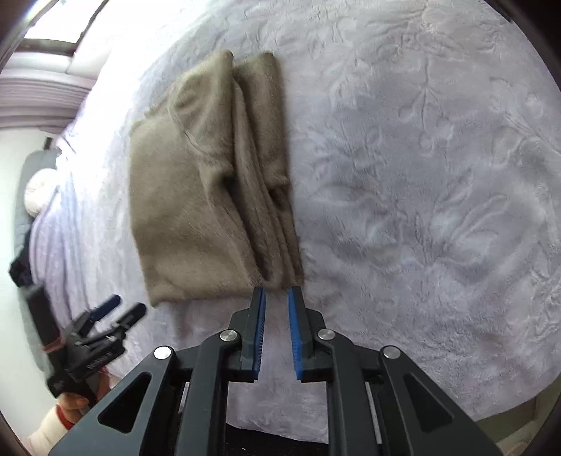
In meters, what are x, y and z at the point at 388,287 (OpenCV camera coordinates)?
(0.072, 0.032, 0.121)

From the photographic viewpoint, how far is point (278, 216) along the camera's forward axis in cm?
14.8

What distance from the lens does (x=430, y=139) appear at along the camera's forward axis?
0.321 feet

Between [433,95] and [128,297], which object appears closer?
[433,95]

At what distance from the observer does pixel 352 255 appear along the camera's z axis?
133mm

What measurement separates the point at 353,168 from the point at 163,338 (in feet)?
1.069

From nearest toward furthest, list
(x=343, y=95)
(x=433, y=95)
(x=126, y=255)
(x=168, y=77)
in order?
(x=433, y=95) < (x=343, y=95) < (x=168, y=77) < (x=126, y=255)

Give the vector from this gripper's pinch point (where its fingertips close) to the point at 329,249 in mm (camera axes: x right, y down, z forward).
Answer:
(35, -28, 12)

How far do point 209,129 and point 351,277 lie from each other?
0.155 meters

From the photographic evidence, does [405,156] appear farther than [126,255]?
No

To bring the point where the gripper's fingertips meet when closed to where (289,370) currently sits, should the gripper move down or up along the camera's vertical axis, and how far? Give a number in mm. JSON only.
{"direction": "down", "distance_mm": 77}

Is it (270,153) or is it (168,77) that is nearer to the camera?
(270,153)

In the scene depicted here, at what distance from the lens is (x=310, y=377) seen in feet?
0.206

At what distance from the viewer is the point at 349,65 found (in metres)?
0.120

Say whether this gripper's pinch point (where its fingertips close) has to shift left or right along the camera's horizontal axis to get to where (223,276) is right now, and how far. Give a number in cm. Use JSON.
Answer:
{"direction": "left", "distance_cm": 4.2}

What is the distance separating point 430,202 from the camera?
0.106 m

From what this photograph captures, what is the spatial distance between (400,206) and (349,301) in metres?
0.071

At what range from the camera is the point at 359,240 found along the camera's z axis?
131 mm

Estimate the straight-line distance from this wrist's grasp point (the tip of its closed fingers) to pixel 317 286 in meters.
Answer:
0.033

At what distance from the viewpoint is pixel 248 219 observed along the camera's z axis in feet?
0.483

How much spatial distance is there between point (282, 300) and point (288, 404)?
0.112 metres

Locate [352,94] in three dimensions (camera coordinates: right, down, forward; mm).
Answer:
(55, -103, 122)

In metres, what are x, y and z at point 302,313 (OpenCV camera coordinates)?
(0.012, 0.033, 0.089)

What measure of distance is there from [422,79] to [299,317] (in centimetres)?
16.8

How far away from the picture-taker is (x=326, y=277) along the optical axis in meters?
0.142

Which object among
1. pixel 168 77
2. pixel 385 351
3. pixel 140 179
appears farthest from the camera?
pixel 168 77

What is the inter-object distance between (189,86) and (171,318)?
278mm
